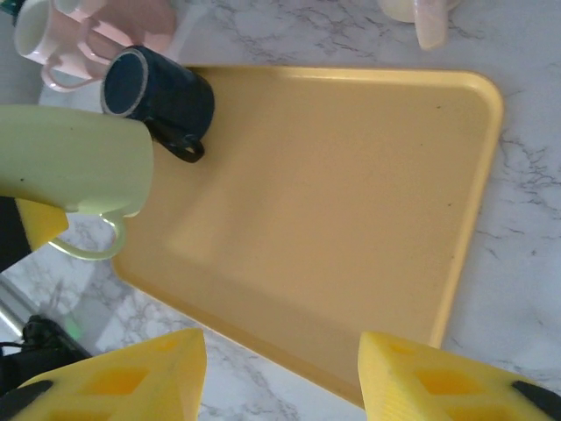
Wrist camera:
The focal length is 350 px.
If the image is covered over from the bottom upward, is the dark mug hidden before the mug handle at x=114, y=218?
no
If a plan requires the mug handle to be right of the gripper in the camera view, is that requirement met?
no
To slide the dark mug away from the centre of the photo, which side of it should I push, left or right?
right
When the mug handle is dragged toward the photo's centre, which side of it leads, right or left?
right
